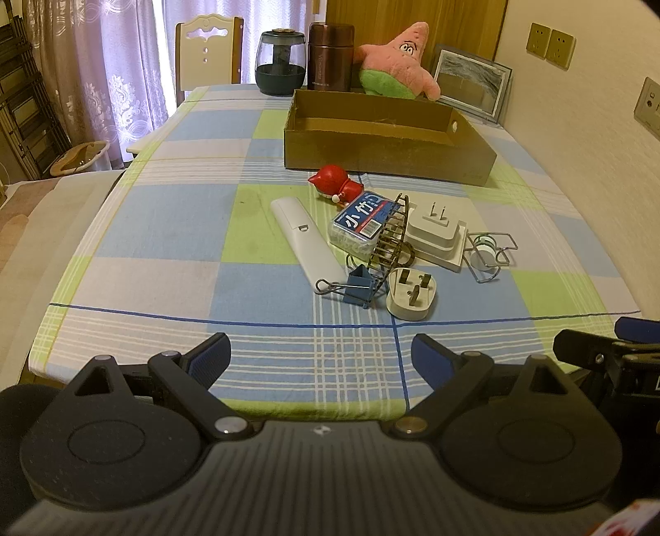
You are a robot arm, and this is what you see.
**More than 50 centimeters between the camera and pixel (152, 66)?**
Yes

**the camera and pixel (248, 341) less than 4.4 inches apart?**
No

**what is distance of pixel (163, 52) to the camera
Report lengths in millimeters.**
Estimated at 1195 millimeters.

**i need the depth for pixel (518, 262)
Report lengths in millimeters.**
About 350 millimeters from the camera.

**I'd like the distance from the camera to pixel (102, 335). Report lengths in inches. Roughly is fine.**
Approximately 9 inches.

